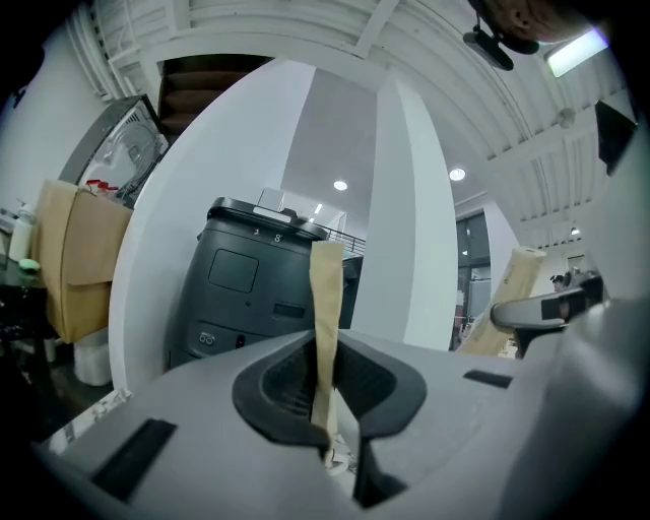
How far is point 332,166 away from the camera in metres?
4.342

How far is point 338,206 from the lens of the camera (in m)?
6.142

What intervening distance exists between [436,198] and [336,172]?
16.045 feet

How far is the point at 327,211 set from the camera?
6335mm

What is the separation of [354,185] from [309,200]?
6.206ft

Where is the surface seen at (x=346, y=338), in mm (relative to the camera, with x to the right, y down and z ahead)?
(15, 54, 94)

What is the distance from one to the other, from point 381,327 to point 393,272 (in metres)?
0.142

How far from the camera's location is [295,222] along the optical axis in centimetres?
50.6

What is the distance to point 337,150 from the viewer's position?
3.801m

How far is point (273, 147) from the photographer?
147.8 cm

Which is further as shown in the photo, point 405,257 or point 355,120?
point 355,120

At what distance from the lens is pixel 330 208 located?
625.6cm

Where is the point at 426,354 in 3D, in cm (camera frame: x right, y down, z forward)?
(5.4, 5.2, 6.5)

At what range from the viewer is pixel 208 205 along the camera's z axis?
677mm

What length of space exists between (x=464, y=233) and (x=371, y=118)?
15.665ft

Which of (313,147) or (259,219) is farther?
(313,147)
